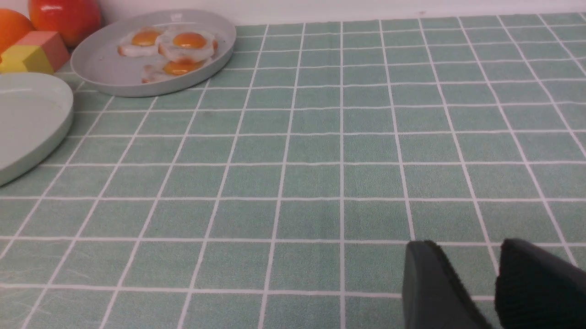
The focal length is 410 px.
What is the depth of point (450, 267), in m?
0.097
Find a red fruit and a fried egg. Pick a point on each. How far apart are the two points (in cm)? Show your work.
Red fruit: at (70, 17), depth ≈ 49.6 cm
Fried egg: at (188, 45), depth ≈ 48.9 cm
Difference in the image plane ≈ 14.6 cm
Depth difference = 49.6 - 48.9 = 0.7 cm
Straight-line distance = √(difference in the image plane² + depth difference²) = √(14.6² + 0.7²) = 14.6 cm
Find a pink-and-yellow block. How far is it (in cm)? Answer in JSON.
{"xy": [37, 55], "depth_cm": 47.1}
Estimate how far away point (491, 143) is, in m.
0.351
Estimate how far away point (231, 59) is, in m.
0.495
